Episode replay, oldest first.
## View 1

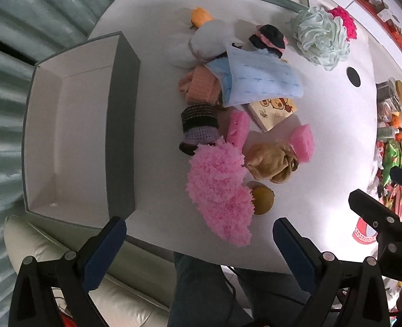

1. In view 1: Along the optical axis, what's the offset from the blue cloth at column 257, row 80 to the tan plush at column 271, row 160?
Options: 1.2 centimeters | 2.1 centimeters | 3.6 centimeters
3.6 centimeters
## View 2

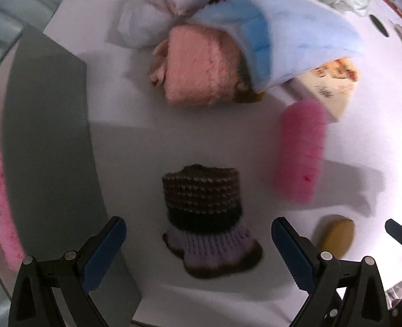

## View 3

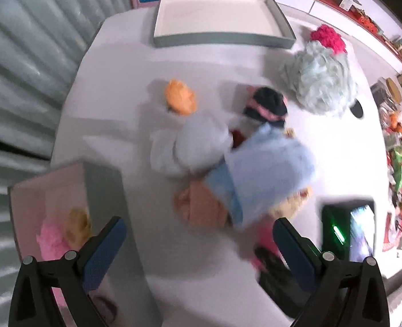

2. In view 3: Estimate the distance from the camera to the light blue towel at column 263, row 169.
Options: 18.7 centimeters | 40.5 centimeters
18.7 centimeters
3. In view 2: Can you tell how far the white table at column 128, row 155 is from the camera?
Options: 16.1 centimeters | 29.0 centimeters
16.1 centimeters
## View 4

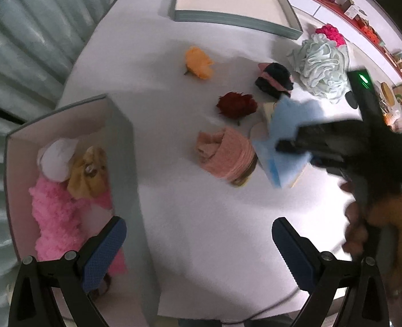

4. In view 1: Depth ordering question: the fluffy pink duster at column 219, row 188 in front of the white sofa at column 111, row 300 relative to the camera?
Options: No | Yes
Yes
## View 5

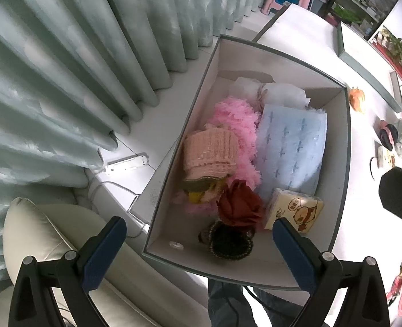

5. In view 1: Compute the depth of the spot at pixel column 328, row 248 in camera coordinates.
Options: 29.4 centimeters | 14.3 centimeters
29.4 centimeters
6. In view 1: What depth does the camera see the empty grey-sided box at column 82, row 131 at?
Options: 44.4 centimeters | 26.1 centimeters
26.1 centimeters
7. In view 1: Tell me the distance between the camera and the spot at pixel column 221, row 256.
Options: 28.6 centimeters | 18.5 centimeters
28.6 centimeters
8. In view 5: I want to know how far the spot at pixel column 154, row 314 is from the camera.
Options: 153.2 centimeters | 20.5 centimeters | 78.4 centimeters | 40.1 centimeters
40.1 centimeters
